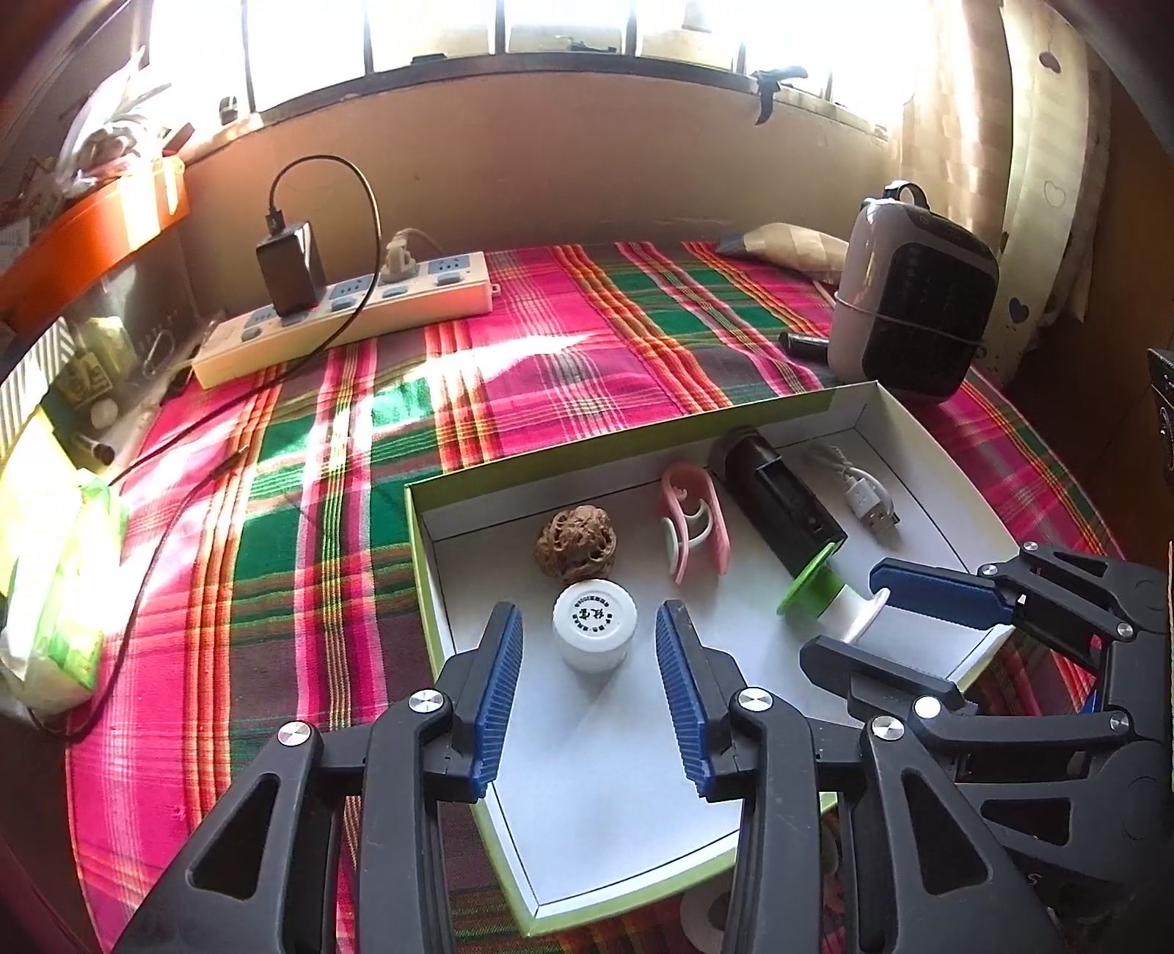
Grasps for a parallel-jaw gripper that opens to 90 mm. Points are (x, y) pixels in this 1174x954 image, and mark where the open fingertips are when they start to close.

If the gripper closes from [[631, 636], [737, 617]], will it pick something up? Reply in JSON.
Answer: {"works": false, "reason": "misses"}

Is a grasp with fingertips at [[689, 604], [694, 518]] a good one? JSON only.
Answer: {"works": false, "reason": "finger_hits_object"}

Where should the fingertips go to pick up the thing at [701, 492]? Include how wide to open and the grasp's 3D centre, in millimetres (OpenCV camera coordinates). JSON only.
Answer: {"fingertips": [[631, 537], [736, 528]], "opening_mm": 45, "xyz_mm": [40, 14, 179]}

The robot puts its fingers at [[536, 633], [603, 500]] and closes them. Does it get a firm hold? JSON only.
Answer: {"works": false, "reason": "blocked"}

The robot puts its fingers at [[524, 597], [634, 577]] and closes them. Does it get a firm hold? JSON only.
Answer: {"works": true}

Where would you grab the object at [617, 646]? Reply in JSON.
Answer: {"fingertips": [[516, 612], [648, 586]]}

